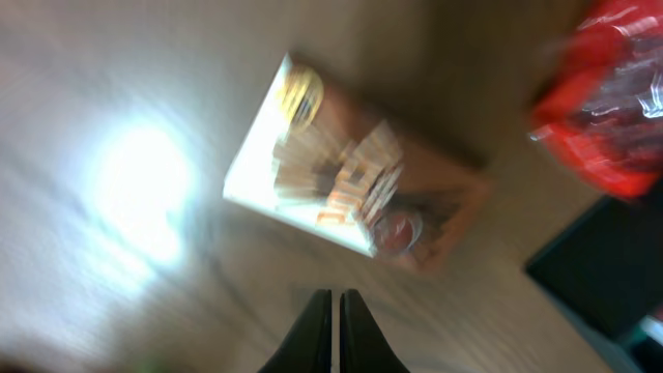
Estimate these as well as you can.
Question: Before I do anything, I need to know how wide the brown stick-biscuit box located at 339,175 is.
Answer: 3.1 in

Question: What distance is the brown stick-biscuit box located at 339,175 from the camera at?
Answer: 7.6 in

